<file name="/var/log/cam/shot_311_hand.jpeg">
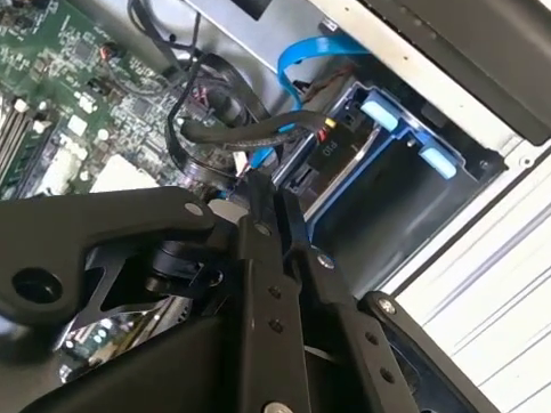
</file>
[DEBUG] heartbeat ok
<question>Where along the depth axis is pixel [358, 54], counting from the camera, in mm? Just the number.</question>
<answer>184</answer>
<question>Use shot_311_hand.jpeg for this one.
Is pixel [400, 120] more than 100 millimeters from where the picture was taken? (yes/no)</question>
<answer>Yes</answer>
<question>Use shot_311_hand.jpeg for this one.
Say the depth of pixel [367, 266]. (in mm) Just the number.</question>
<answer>243</answer>
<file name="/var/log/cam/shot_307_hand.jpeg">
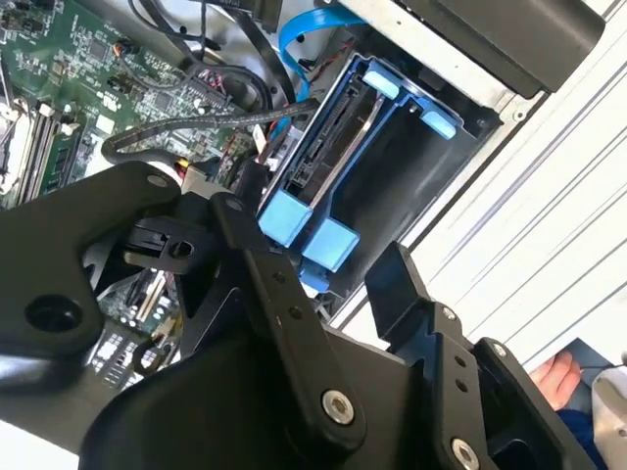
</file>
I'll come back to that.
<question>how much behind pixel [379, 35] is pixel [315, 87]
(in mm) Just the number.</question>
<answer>43</answer>
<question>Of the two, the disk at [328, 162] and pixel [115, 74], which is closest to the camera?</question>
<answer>disk at [328, 162]</answer>
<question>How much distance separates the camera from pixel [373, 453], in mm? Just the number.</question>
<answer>67</answer>
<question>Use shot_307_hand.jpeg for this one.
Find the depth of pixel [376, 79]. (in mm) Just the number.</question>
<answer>163</answer>
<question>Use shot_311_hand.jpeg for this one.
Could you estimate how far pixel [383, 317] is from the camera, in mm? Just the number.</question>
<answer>113</answer>
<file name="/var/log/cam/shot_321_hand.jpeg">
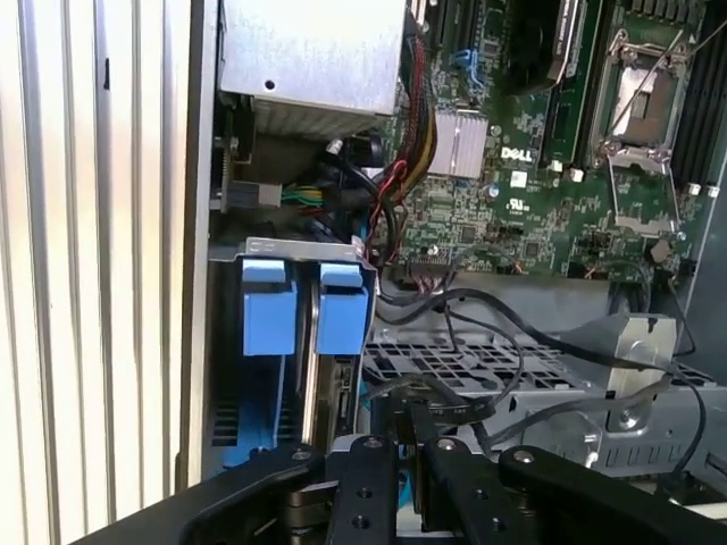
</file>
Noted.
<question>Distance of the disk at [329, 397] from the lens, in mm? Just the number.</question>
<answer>199</answer>
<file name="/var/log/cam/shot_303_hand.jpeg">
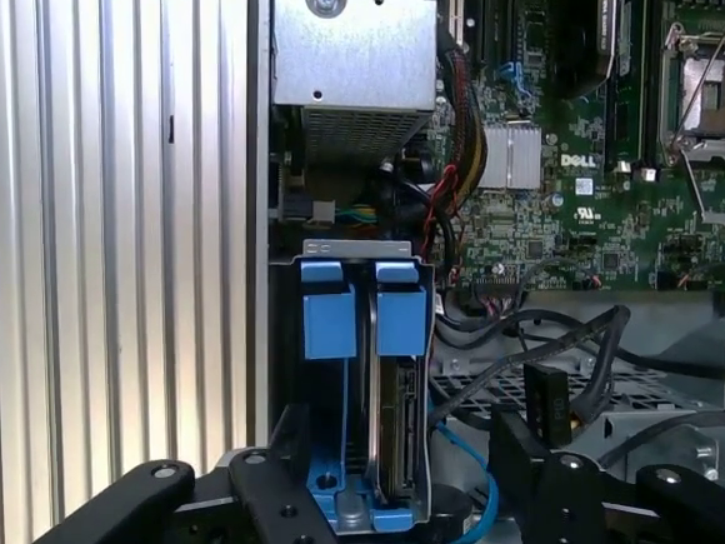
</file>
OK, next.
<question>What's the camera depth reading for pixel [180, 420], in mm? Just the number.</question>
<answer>345</answer>
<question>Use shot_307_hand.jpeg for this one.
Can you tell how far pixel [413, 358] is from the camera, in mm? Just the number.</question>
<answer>108</answer>
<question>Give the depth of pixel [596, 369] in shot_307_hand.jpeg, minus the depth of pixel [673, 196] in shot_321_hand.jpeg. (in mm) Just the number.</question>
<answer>310</answer>
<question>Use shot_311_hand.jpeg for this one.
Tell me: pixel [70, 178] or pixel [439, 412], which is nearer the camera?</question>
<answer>pixel [439, 412]</answer>
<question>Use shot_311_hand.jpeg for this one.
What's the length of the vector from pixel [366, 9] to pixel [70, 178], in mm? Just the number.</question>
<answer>291</answer>
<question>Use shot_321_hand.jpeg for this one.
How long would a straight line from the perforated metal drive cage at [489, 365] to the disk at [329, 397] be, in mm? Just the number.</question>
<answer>168</answer>
